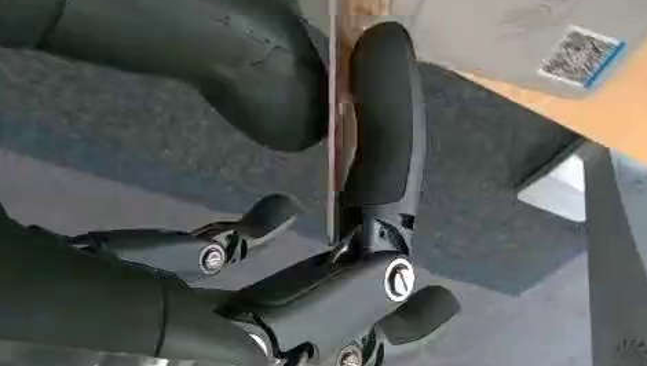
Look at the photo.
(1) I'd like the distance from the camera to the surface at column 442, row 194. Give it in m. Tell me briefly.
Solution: The surface at column 442, row 194 lies at roughly 1.52 m from the camera.
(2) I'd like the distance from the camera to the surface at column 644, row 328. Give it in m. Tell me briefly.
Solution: The surface at column 644, row 328 lies at roughly 1.15 m from the camera.
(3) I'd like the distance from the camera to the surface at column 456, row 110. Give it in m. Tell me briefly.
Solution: The surface at column 456, row 110 lies at roughly 1.30 m from the camera.
